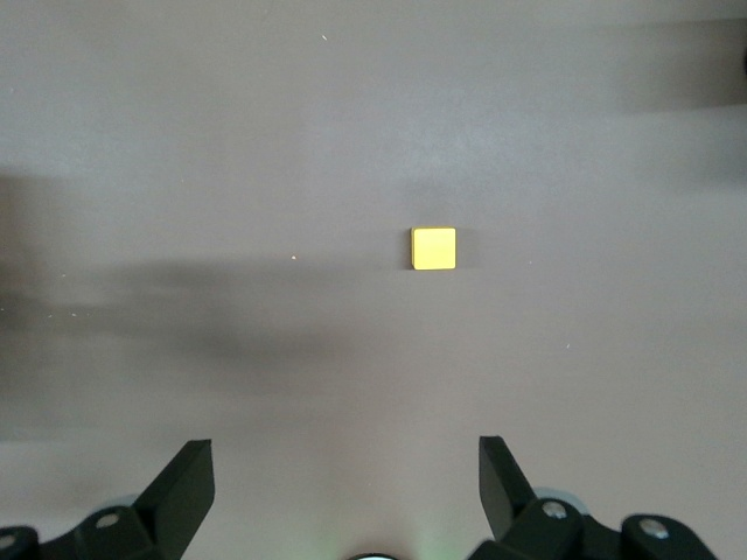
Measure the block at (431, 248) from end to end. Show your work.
Actual span ≈ 5.6 cm
Edges: (410, 248), (456, 248)
Apparent span = 456 - 410 = 46 px
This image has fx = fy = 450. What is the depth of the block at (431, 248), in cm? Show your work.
Distance = focal length * actual span / apparent span = 450 * 5.6 / 46 = 54.8 cm
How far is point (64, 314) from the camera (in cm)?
61.2
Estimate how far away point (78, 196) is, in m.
0.58
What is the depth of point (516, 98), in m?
0.56
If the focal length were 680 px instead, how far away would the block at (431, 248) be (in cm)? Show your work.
Distance = focal length * actual span / apparent span = 680 * 5.6 / 46 = 82.8 cm
